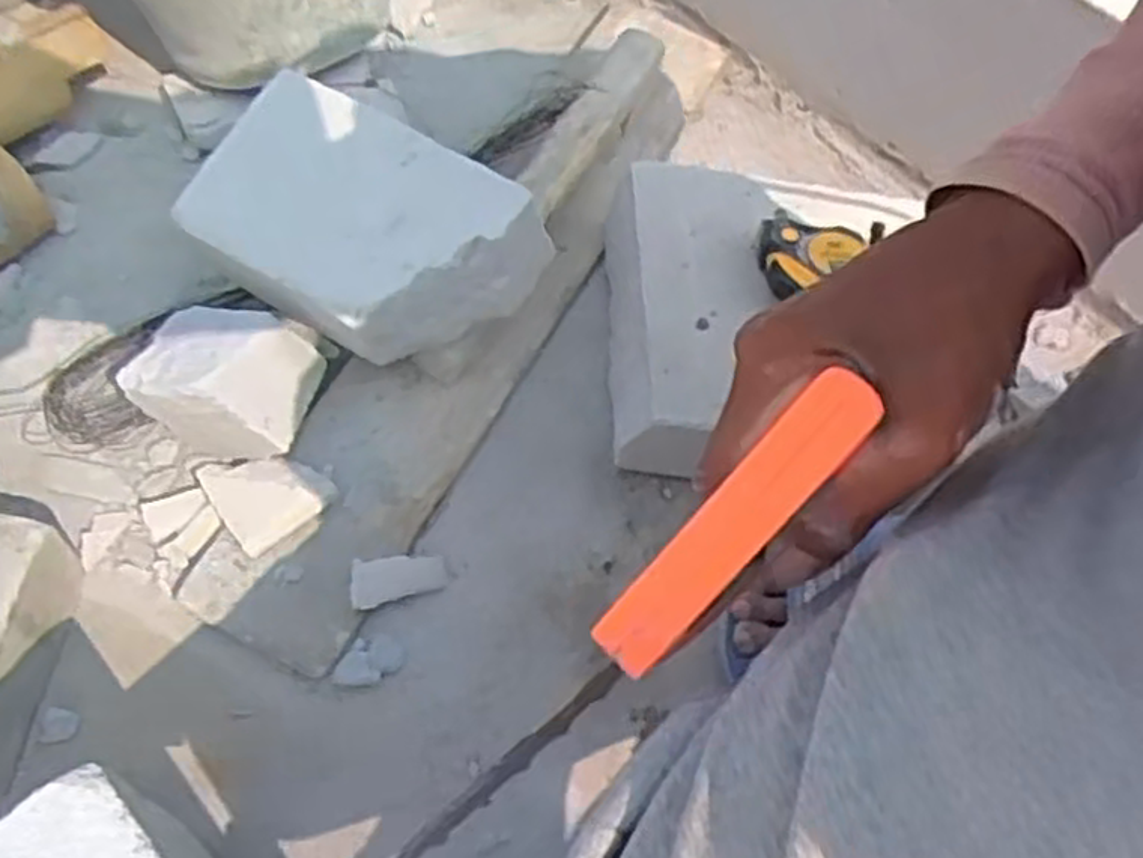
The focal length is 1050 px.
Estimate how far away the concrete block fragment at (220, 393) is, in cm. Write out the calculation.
Edge pixels: (116, 374), (324, 374)
True span: about 12.7 cm
Span in the image = 324 - 116 = 208 px
Distance = focal length * true span / span in the image = 1050 * 12.7 / 208 = 64.1 cm
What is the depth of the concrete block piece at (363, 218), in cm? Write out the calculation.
Edge pixels: (221, 141), (516, 310)
True span: about 20.8 cm
Span in the image = sqrt((516 - 221)^2 + (310 - 141)^2) = 340 px
Distance = focal length * true span / span in the image = 1050 * 20.8 / 340 = 64.2 cm
